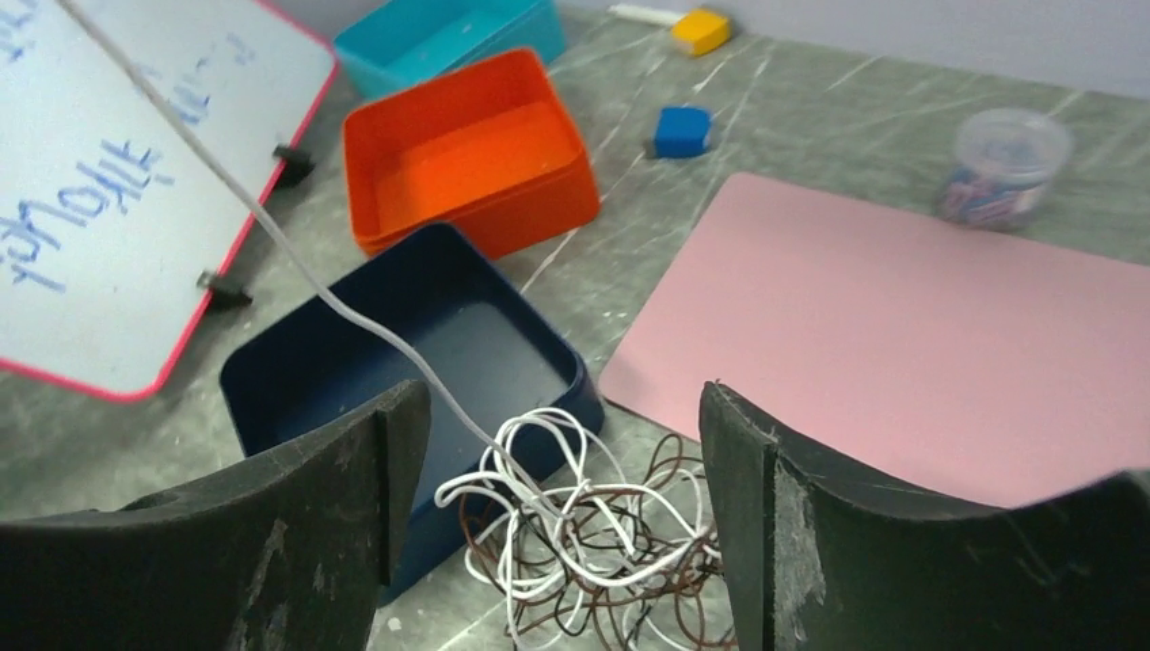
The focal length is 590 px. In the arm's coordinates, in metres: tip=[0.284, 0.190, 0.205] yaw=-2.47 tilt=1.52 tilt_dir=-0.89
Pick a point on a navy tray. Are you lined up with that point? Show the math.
Navy tray: at (313, 366)
Going straight down, the gripper lands at: (648, 584)
Error right in the picture ~ -0.228 m
Error up in the picture ~ 0.152 m
Picture right, in the arm's axes = (cos(yaw), sin(yaw)) = (cos(-2.47), sin(-2.47)) = (-0.783, -0.622)
Picture up, in the arm's axes = (-sin(yaw), cos(yaw)) = (0.622, -0.783)
Move = error right * picture right + error up * picture up = -0.228 * (-0.783, -0.622) + 0.152 * (0.622, -0.783) = (0.273, 0.023) m
Goal = tip + move = (0.284, 0.190) + (0.273, 0.023) = (0.557, 0.213) m
Length of the move = sqrt(0.273**2 + 0.023**2) = 0.274 m
Lined up (within 0.02 m)? 0.274 >= 0.02, so no
